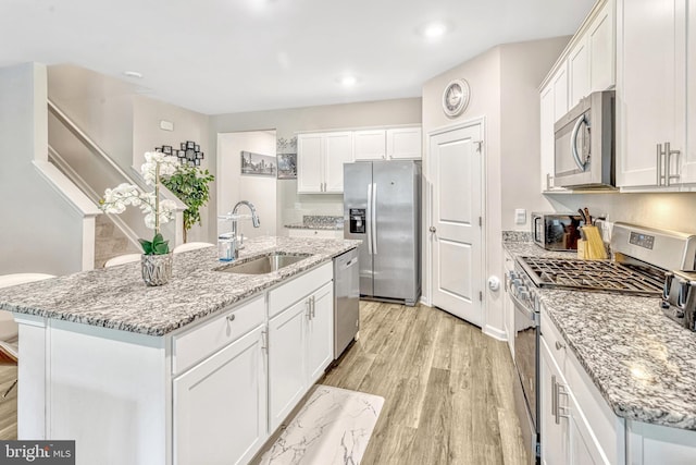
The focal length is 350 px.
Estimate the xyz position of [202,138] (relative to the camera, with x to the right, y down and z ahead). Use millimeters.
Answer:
(-2413, -1554, 5852)

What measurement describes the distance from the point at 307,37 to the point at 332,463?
3136 millimetres

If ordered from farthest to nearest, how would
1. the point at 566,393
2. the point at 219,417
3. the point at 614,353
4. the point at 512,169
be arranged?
the point at 512,169 > the point at 219,417 > the point at 566,393 > the point at 614,353

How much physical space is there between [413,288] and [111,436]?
11.2ft

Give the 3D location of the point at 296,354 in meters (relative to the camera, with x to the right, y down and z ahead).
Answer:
(-0.30, 0.70, 2.01)

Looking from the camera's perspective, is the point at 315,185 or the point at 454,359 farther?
the point at 315,185

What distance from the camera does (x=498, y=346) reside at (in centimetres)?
307

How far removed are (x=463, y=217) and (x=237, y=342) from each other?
2817 mm

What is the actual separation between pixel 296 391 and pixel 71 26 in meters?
3.35

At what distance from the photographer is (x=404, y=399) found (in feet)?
7.51

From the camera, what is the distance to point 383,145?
4.71m

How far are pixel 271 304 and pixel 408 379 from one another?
1.34m

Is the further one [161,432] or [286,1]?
[286,1]

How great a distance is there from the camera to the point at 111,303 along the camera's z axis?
1.34 meters

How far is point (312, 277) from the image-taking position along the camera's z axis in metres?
2.24

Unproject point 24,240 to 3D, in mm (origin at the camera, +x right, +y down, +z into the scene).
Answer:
(-3548, 83, 3861)

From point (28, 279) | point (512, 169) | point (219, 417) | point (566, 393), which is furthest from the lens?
point (512, 169)

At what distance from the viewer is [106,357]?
122 cm

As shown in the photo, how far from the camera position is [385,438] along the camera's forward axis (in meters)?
1.92

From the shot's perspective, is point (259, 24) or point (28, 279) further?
point (259, 24)

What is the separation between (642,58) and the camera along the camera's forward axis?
4.55 ft

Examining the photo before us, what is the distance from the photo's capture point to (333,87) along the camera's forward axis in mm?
4406

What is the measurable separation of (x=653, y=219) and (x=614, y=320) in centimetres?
112
